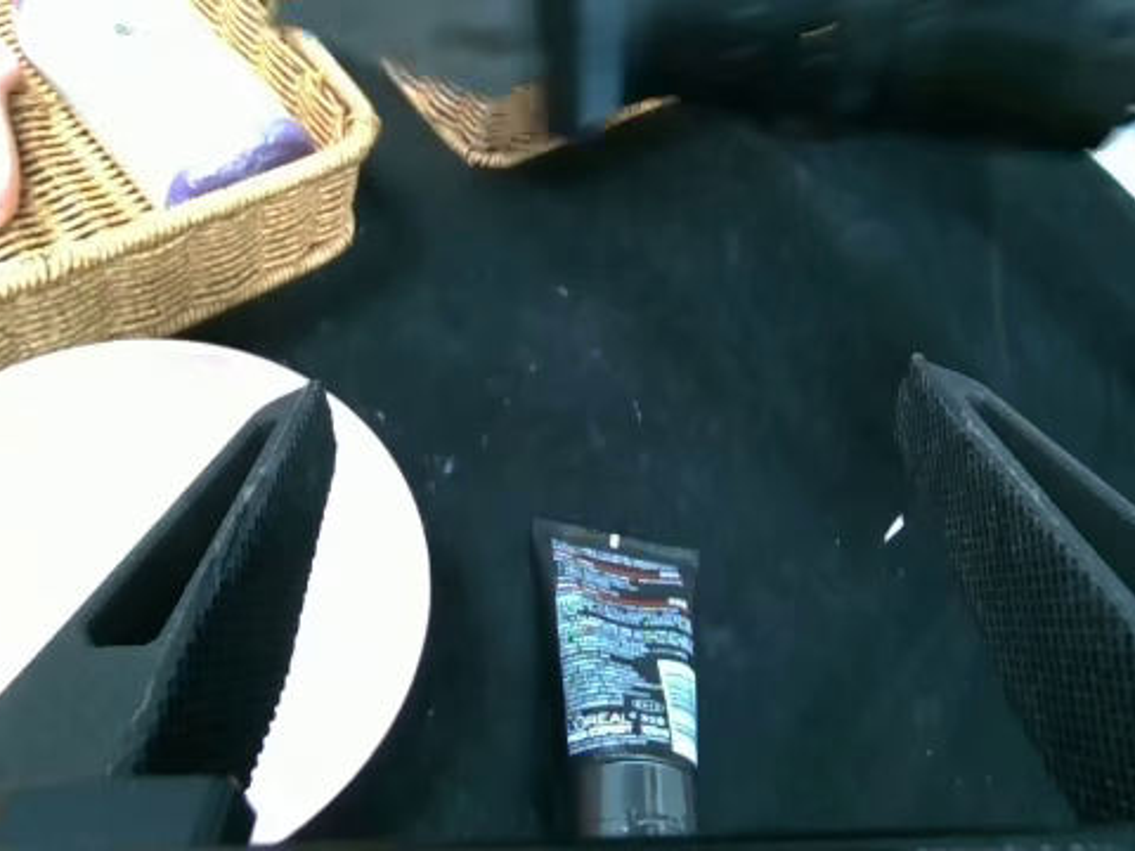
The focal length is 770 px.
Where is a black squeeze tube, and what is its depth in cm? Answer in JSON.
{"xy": [618, 674], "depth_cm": 27.2}
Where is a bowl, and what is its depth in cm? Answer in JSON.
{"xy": [20, 525], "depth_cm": 23.4}
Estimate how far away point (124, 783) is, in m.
0.061
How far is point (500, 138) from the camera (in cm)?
39.6
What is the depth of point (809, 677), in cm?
32.8
